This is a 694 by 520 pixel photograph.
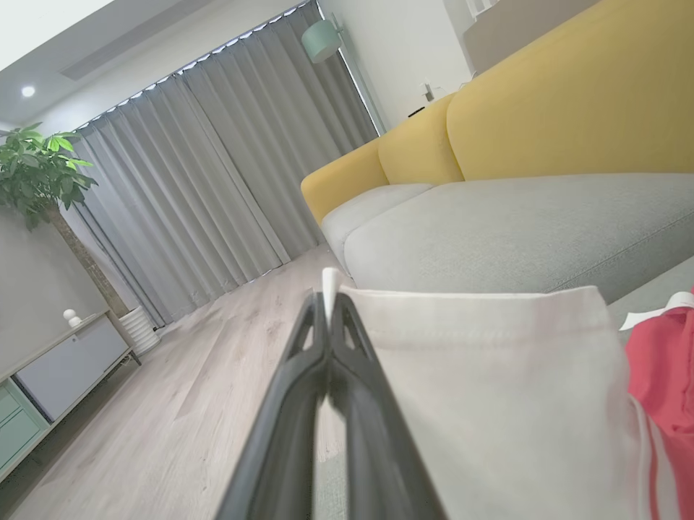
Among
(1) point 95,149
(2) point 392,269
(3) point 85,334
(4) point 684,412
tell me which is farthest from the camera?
(1) point 95,149

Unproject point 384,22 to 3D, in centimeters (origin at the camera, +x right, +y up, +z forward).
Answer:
(23.1, 146.2, 221.8)

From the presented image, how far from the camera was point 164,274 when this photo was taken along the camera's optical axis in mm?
3419

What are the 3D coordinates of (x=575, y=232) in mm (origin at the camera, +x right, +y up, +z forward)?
(360, 42, 572)

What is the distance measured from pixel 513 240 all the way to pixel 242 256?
3145mm

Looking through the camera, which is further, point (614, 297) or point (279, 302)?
point (279, 302)

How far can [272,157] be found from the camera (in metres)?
3.380

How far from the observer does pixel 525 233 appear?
2.098 ft

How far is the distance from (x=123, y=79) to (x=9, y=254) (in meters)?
1.800

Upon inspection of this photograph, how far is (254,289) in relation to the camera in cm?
305.0

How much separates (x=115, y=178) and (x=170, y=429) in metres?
2.774

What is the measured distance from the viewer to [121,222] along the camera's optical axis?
3286 mm

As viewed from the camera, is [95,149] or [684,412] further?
[95,149]

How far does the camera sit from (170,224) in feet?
11.001

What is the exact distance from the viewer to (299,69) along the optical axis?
3287mm

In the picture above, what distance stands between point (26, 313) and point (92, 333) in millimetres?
459

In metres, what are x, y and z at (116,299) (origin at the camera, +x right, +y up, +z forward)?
(-1.907, -0.324, 2.776)

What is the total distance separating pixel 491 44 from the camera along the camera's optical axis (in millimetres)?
1487

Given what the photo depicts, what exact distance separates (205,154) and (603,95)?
3203 mm

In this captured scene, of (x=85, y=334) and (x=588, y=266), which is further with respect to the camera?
(x=85, y=334)

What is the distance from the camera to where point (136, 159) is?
10.536ft

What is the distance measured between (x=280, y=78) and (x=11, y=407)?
3.124m

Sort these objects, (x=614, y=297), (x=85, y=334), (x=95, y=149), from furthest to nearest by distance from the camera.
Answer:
1. (x=95, y=149)
2. (x=85, y=334)
3. (x=614, y=297)
